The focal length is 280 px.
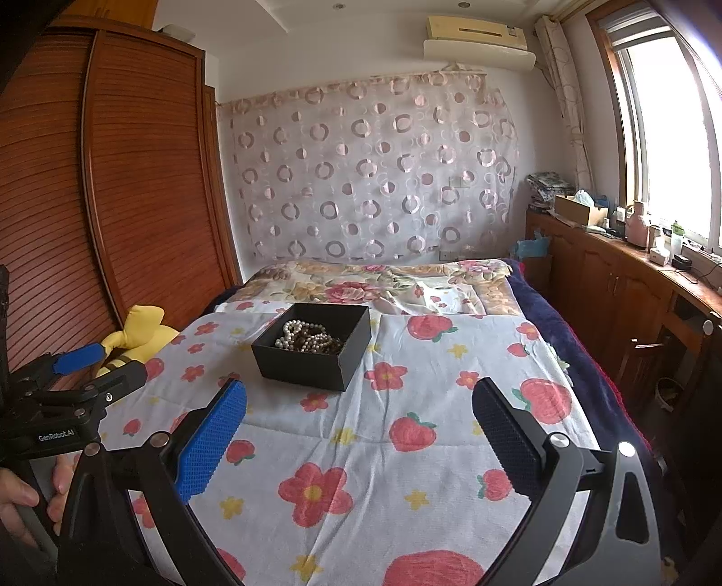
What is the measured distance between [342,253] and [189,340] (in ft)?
6.058

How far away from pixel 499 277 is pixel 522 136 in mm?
1399

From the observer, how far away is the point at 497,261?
134.1cm

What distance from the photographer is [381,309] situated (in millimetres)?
1067

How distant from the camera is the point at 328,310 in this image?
1.413ft

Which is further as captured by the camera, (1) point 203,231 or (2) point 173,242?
(1) point 203,231

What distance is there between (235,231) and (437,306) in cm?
195.1

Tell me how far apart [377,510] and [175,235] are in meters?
1.234

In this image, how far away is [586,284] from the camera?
46.64 inches

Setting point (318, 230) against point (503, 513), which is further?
point (318, 230)

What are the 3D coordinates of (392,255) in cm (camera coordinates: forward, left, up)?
(220.8, -26.9, 39.0)

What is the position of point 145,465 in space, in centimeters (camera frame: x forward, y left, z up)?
(4.8, 5.7, -4.3)

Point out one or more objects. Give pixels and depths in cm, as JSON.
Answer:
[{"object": "pearls", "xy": [296, 336], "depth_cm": 39.7}]

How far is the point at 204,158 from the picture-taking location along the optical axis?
109.7 cm

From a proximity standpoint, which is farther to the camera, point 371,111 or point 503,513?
point 371,111

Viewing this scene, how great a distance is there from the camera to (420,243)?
7.005 feet

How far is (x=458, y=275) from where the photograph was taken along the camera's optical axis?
1.300 m

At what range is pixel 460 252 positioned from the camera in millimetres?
2099
